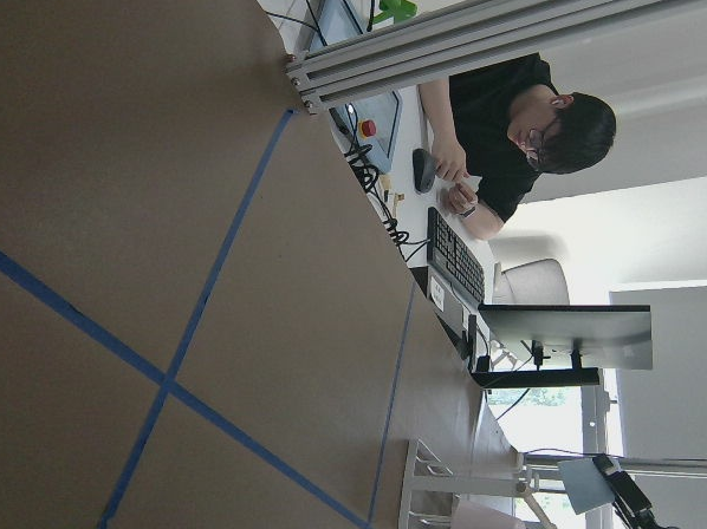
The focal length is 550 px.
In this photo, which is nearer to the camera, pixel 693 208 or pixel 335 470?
pixel 335 470

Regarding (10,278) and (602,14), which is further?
(602,14)

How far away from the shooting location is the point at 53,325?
1.147 feet

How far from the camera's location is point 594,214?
239.4 centimetres

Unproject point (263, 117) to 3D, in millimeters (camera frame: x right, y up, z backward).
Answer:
(-96, 156, -582)

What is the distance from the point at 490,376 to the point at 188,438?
3.309 feet

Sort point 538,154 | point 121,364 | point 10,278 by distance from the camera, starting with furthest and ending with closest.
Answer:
point 538,154 → point 121,364 → point 10,278

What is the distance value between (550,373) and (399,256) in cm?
60.5

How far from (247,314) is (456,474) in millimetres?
659

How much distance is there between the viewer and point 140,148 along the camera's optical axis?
0.429 metres

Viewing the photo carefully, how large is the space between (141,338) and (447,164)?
104.1cm

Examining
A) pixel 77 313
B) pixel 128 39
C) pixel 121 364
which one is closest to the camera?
pixel 77 313

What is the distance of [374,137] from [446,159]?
363mm

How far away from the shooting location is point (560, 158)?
4.688 feet

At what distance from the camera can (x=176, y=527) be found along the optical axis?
42.0cm

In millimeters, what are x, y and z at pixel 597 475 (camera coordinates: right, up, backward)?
(348, -301, -784)

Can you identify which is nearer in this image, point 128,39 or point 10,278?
point 10,278

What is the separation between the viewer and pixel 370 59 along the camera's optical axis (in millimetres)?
586

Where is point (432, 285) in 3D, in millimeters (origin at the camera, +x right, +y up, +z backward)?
(158, -42, -1107)

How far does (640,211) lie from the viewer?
2.331 metres

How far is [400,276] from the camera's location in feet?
2.859

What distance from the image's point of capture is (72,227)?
36.9cm

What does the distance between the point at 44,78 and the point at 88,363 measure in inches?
7.58
